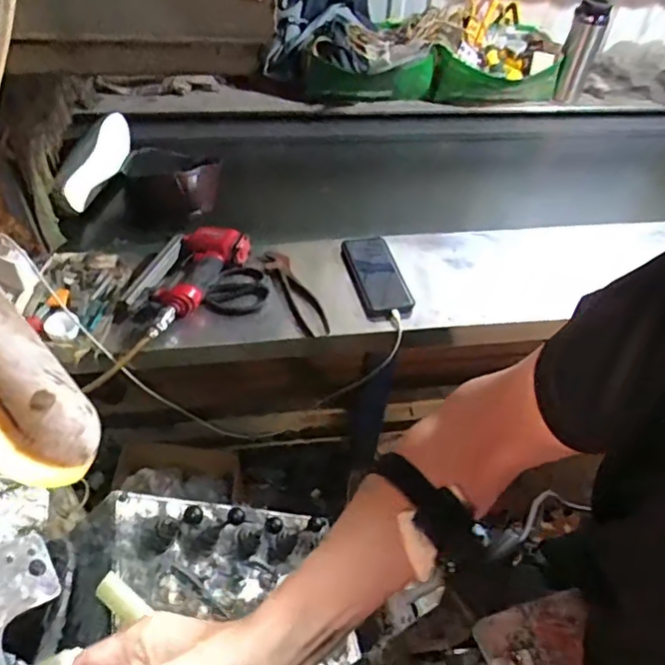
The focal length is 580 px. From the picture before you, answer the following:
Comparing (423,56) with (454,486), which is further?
(423,56)

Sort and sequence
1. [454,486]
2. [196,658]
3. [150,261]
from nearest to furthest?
[196,658], [454,486], [150,261]

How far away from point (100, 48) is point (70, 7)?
0.063 m

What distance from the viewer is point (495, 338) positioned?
3.162ft

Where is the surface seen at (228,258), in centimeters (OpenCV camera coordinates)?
(-18.0, -12.9, 99.4)

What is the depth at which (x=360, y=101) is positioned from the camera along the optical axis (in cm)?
143.2

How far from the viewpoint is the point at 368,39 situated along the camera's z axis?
54.03 inches

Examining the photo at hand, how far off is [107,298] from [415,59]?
91.0 cm

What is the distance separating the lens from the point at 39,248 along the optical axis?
992mm

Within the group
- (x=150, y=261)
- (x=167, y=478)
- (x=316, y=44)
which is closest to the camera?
(x=150, y=261)

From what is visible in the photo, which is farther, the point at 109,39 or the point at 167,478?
the point at 167,478

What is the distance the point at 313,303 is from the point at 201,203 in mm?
344

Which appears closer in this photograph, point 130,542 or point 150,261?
point 130,542

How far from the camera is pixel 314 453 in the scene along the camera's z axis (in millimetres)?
1602

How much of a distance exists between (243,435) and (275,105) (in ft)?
2.830

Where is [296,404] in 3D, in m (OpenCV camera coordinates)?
(-0.093, 0.185, 1.471)

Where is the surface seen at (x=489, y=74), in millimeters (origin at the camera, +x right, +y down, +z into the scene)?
(387, -636, 1417)

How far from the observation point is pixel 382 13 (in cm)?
143.8

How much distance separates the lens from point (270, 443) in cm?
157.2

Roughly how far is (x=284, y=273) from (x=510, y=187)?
66.9cm

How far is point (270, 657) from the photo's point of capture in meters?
0.374

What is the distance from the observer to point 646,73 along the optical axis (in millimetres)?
1450

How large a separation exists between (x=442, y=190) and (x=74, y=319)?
0.886 m
